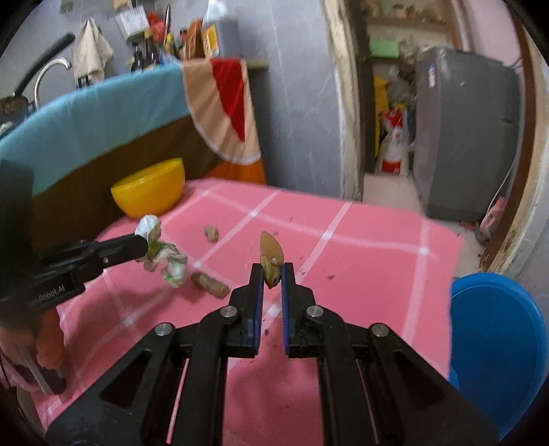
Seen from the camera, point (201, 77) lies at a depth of 35 centimeters.
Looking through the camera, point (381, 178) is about 128 centimeters away.
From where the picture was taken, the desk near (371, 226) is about 21 centimeters away.
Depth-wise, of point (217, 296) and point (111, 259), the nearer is point (111, 259).
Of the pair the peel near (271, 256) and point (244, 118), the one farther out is point (244, 118).
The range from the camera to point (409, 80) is 91 centimeters.
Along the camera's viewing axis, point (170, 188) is 29 centimeters out.
